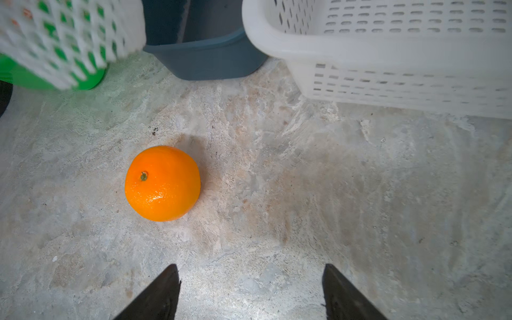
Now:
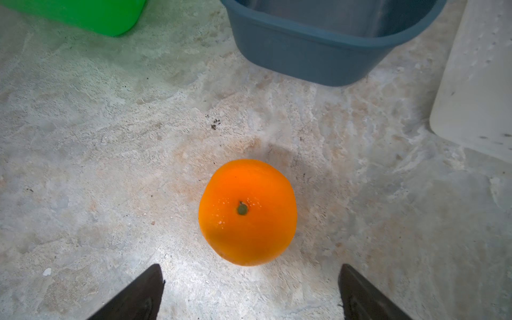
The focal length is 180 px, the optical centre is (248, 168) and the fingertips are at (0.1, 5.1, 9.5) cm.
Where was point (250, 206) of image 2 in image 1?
[148, 173]
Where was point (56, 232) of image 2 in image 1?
[59, 230]
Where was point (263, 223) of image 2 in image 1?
[158, 183]
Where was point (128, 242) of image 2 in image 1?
[102, 228]
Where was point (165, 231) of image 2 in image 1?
[125, 215]
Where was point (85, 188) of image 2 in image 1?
[76, 196]
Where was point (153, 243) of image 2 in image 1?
[118, 225]
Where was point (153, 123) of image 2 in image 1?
[116, 141]
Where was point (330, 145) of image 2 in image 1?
[234, 126]
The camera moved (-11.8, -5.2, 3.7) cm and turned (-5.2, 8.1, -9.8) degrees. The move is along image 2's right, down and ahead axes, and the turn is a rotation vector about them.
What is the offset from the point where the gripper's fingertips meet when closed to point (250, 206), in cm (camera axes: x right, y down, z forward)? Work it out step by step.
Match in image 1: (148, 173)
Lens distortion: small
Without the rotation = (148, 173) rotated by (5.2, -8.1, 9.8) degrees = (113, 135)
Parallax in x = 113 − 250 = -137 px
Pixels from centre = 113 − 248 = -135 px
Depth = (focal length × move right − pixels from centre × move ahead) / parallax = (180 × (-11.8) − (-135) × 3.7) / (-137) = (-2124 − (-499.5)) / (-137) = -1624.5 / (-137) = 11.9 cm
Right of the camera ≈ 0.1 cm
Down from the camera ≈ 2.3 cm
From the fingertips = (right, down, depth) − fingertips = (0.1, 2.3, 11.9) − (0.1, 5.1, 9.5) = (0.0, -2.8, 2.4) cm
Between the fingers? no
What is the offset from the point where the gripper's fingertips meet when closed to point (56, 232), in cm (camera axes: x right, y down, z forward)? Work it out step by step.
Match in image 1: (59, 230)
Lens distortion: small
Without the rotation = (59, 230) rotated by (5.2, -8.1, 9.8) degrees = (-7, 182)
Parallax in x = -7 − 56 = -63 px
Pixels from centre = -7 − 248 = -255 px
Depth = (focal length × move right − pixels from centre × move ahead) / parallax = (180 × (-11.8) − (-255) × 3.7) / (-63) = (-2124 − (-943.5)) / (-63) = -1180.5 / (-63) = 18.7 cm
Right of the camera ≈ -20.0 cm
Down from the camera ≈ 6.1 cm
From the fingertips = (right, down, depth) − fingertips = (-20.0, 6.1, 18.7) − (0.1, 5.1, 9.5) = (-20.1, 1.0, 9.2) cm
Between the fingers? no
